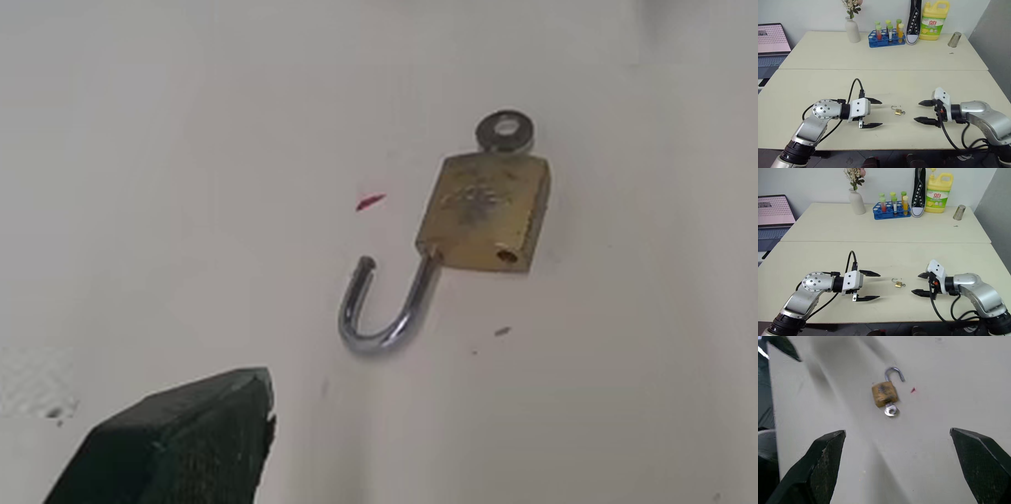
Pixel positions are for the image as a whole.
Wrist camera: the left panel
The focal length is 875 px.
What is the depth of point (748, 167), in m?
0.172
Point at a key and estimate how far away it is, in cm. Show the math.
Location: (502, 131)
Endpoints: (475, 132), (533, 132)
Size in pixels = 533 - 475 = 58 px
Actual size ≈ 1.3 cm
Depth = focal length · actual size / size in pixels = 875 · 1.3 / 58 = 19.6 cm
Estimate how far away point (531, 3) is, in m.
0.210
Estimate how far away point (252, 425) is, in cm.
9.8
